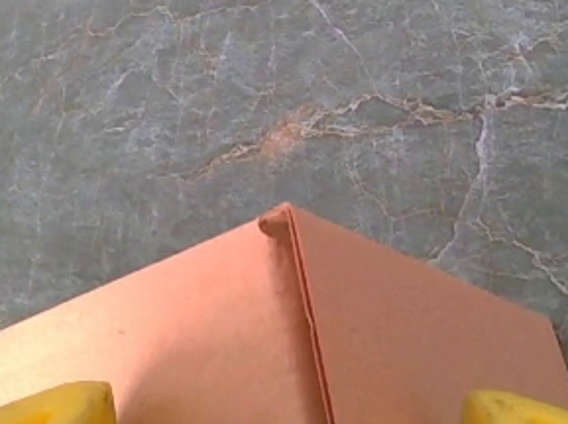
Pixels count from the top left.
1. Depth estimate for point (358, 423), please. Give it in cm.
8.5
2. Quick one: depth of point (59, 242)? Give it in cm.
26.9
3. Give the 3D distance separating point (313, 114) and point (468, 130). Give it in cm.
4.8
